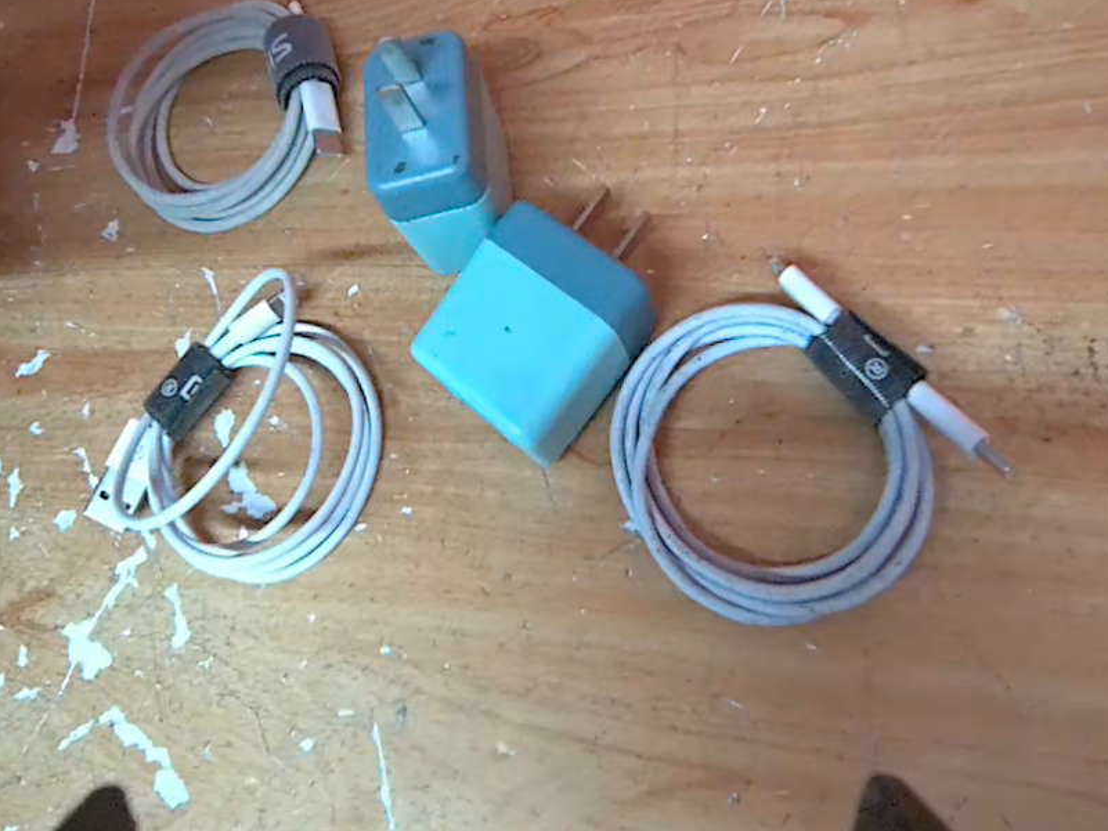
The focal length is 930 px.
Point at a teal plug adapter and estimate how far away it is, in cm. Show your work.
Position in the image: (533, 338)
Endpoints: (475, 250), (628, 367)
Apparent span = √((628 - 475)² + (367 - 250)²) = 193 px
Real span ≈ 4.4 cm
Distance = focal length · real span / apparent span = 930 · 4.4 / 193 = 21.2 cm
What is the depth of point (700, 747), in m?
0.196
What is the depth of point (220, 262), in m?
0.279
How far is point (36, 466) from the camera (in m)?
0.269
